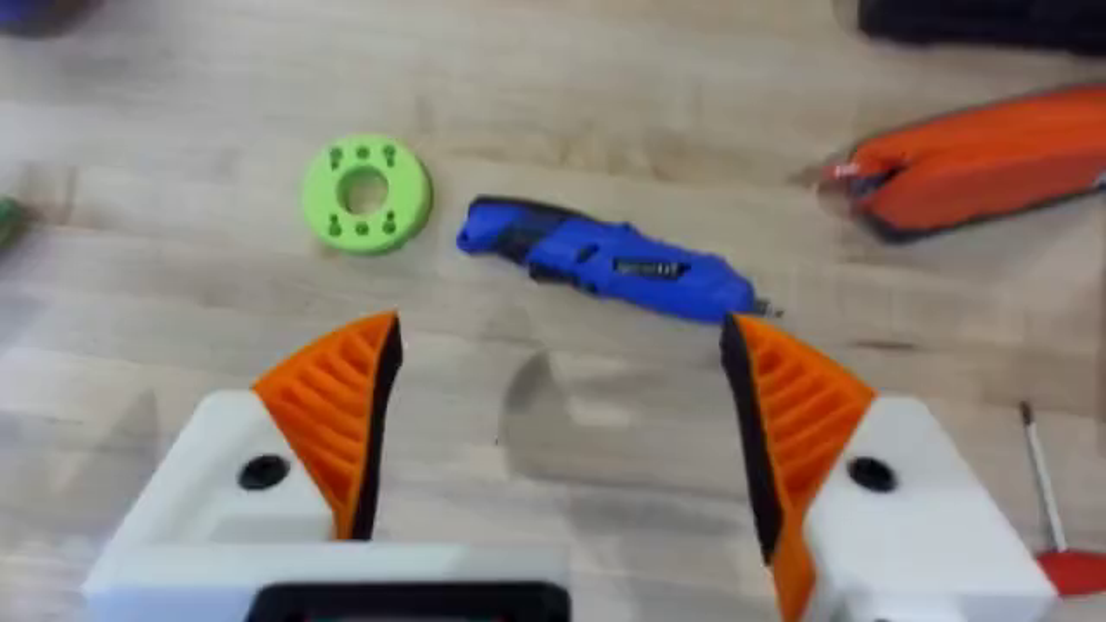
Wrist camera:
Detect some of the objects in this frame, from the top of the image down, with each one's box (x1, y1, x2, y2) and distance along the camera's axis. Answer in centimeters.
- orange utility knife: [826, 83, 1106, 242], 37.7 cm
- green object: [302, 135, 432, 254], 44.4 cm
- blue object: [456, 195, 771, 323], 42.2 cm
- green object: [0, 197, 22, 244], 44.8 cm
- red screwdriver: [1020, 401, 1106, 598], 40.8 cm

